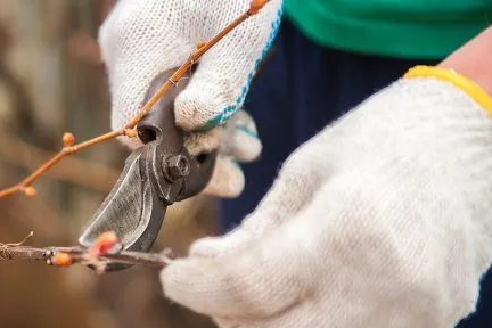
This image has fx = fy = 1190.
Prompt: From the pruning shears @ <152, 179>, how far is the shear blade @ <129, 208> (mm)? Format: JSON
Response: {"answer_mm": 19}

